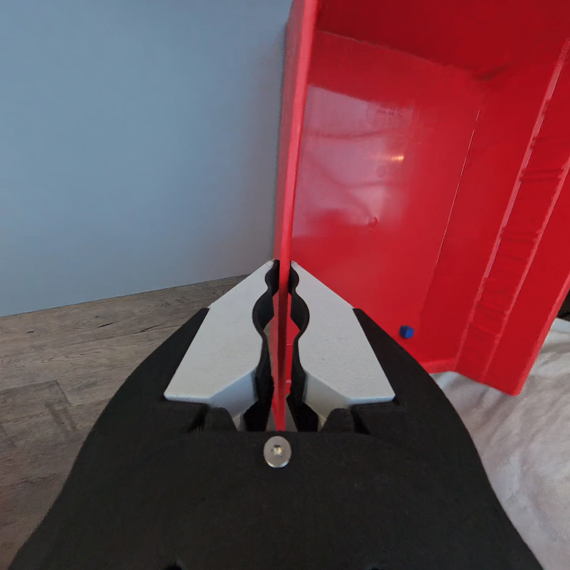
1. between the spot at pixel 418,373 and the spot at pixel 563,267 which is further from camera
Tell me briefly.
The spot at pixel 563,267 is the farther one.
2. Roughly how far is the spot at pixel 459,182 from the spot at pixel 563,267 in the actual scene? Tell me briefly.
About 110 mm apart.
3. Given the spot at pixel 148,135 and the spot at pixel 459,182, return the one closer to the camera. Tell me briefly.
The spot at pixel 148,135 is nearer the lens.
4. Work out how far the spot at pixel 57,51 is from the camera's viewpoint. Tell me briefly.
Roughly 147 mm.
